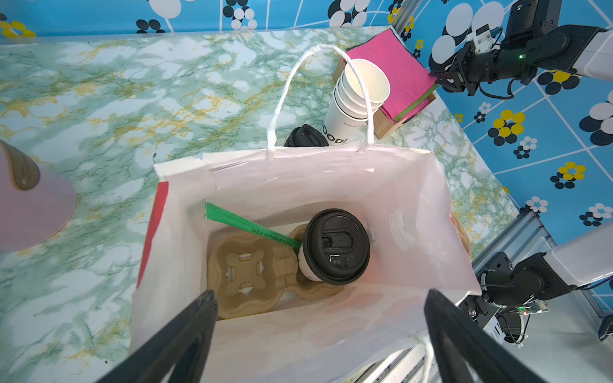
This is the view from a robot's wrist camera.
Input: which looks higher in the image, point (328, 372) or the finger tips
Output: In the image, the finger tips appear higher than point (328, 372).
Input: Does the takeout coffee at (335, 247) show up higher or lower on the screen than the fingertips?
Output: In the photo, the takeout coffee at (335, 247) appears higher than the fingertips.
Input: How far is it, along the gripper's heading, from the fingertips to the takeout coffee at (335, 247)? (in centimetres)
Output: That'd be 13 cm.
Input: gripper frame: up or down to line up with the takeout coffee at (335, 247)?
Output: It's down in the gripper's frame.
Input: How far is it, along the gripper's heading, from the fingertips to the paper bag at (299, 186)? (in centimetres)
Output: That'd be 13 cm.
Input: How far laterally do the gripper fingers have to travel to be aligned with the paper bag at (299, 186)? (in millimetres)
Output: Just about 18 mm left.
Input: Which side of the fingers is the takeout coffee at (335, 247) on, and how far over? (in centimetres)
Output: 2 cm right, roughly.
